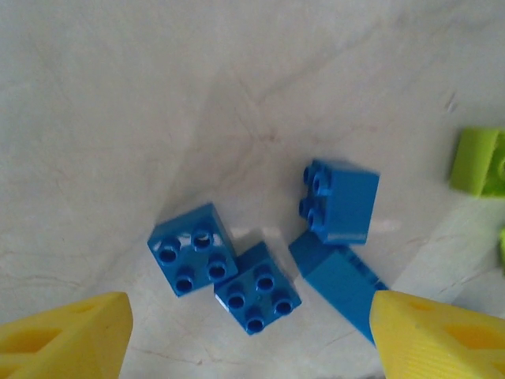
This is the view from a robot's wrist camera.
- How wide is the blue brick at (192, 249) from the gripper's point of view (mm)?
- I'd put it at 33 mm.
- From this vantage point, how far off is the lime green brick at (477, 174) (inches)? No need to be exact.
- Depth: 6 in.
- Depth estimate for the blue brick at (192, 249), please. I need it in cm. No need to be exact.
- The blue brick at (192, 249) sits about 14 cm away.
